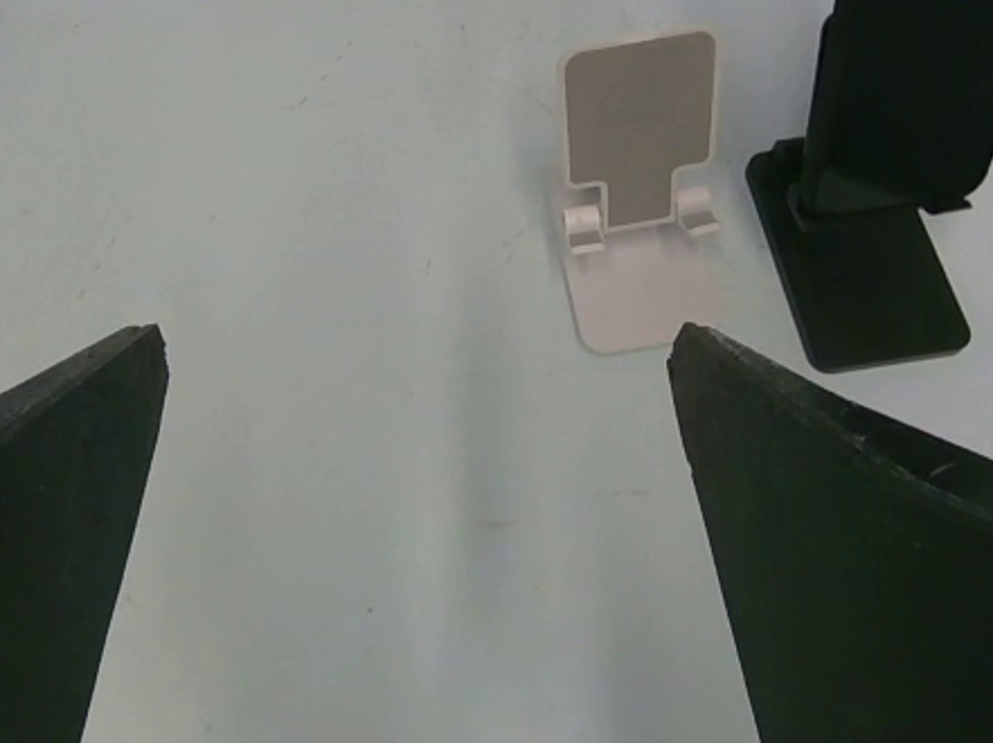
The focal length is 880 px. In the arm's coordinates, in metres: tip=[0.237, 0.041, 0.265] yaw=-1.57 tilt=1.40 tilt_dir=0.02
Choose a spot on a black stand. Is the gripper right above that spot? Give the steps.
Black stand: at (863, 273)
Where the gripper would land: (500, 576)
Gap right in the image: about 0.173 m
Gap up in the image: about 0.126 m
Image right, in the arm's axes = (cos(yaw), sin(yaw)) = (cos(-1.57), sin(-1.57)) = (0.001, -1.000)
Image up, in the arm's axes = (-sin(yaw), cos(yaw)) = (1.000, 0.001)
Move = gap right * image right + gap up * image up = 0.173 * (0.001, -1.000) + 0.126 * (1.000, 0.001) = (0.126, -0.173) m
Goal = tip + move = (0.237, 0.041) + (0.126, -0.173) = (0.363, -0.132) m
Distance to move = sqrt(0.126^2 + (-0.173)^2) = 0.214 m
Lined up (within 0.02 m)? 0.214 >= 0.02, so no
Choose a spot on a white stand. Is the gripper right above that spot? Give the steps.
White stand: at (642, 183)
Where the gripper would land: (500, 576)
Gap right in the image: about 0.071 m
Gap up in the image: about 0.149 m
Image right, in the arm's axes = (cos(yaw), sin(yaw)) = (cos(-1.57), sin(-1.57)) = (0.001, -1.000)
Image up, in the arm's axes = (-sin(yaw), cos(yaw)) = (1.000, 0.001)
Move = gap right * image right + gap up * image up = 0.071 * (0.001, -1.000) + 0.149 * (1.000, 0.001) = (0.149, -0.071) m
Goal = tip + move = (0.237, 0.041) + (0.149, -0.071) = (0.386, -0.030) m
Distance to move = sqrt(0.149^2 + (-0.071)^2) = 0.165 m
Lined up (within 0.02 m)? 0.165 >= 0.02, so no
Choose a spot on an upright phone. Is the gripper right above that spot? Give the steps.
Upright phone: at (940, 3)
Where the gripper would land: (500, 576)
Gap right in the image: about 0.170 m
Gap up in the image: about 0.166 m
Image right, in the arm's axes = (cos(yaw), sin(yaw)) = (cos(-1.57), sin(-1.57)) = (0.001, -1.000)
Image up, in the arm's axes = (-sin(yaw), cos(yaw)) = (1.000, 0.001)
Move = gap right * image right + gap up * image up = 0.170 * (0.001, -1.000) + 0.166 * (1.000, 0.001) = (0.166, -0.170) m
Goal = tip + move = (0.237, 0.041) + (0.166, -0.170) = (0.403, -0.129) m
Distance to move = sqrt(0.166^2 + (-0.170)^2) = 0.238 m
Lined up (within 0.02 m)? 0.238 >= 0.02, so no
